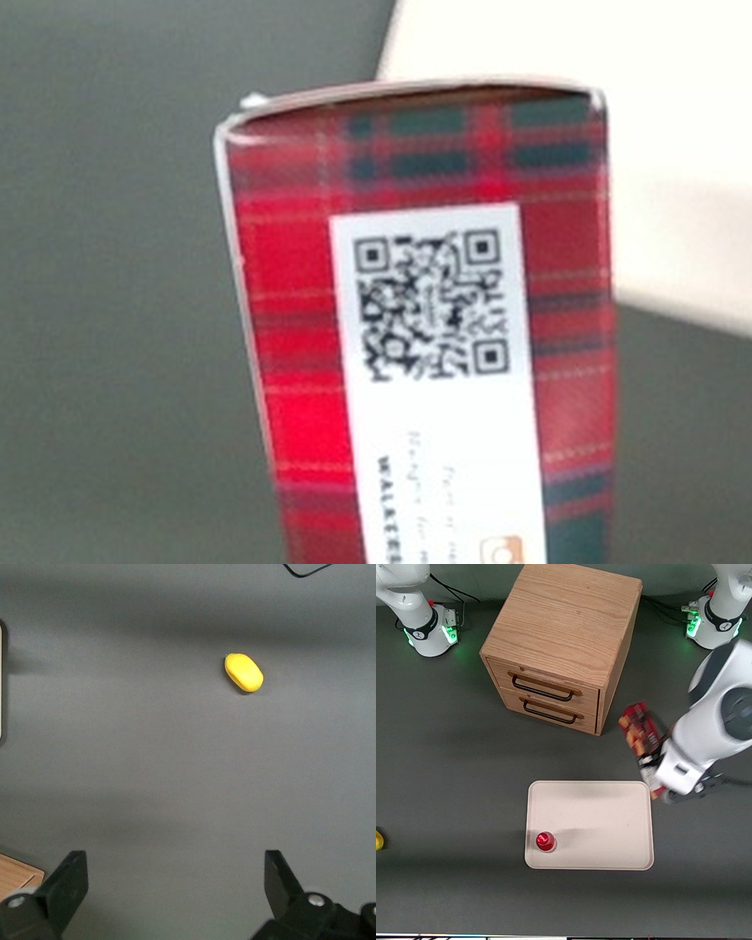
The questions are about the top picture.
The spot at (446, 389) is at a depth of 11 cm.
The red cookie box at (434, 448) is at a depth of 11 cm.
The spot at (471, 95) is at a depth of 10 cm.
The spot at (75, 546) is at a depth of 52 cm.
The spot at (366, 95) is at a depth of 11 cm.
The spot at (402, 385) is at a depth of 11 cm.
